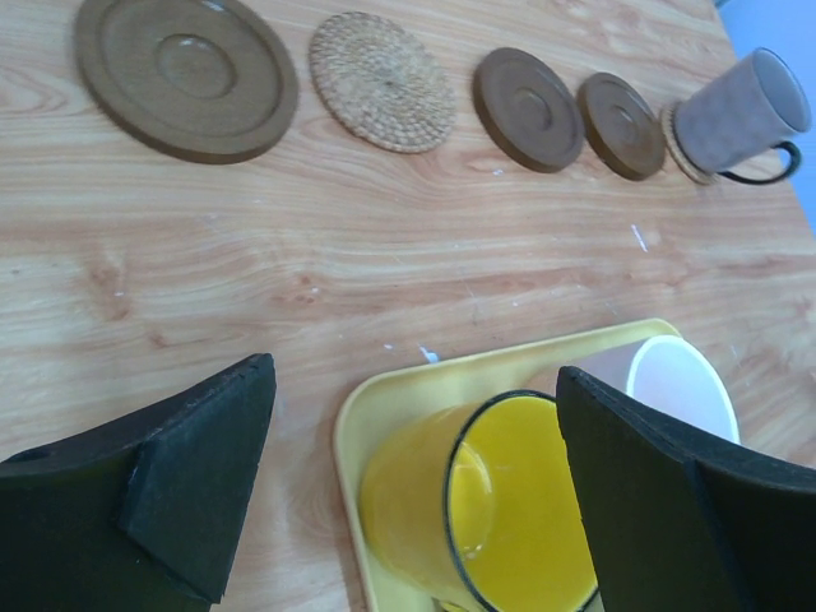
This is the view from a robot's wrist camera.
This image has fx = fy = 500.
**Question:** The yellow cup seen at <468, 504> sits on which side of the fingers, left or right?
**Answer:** Right

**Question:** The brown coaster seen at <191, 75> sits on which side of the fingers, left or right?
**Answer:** Left

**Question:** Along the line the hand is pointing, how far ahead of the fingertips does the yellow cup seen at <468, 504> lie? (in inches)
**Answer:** ~0.4 inches

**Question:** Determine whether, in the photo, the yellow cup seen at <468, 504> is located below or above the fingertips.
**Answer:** Below

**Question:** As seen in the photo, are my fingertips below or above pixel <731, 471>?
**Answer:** Above

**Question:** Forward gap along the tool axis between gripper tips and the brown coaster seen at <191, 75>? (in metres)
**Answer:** ~0.180 metres

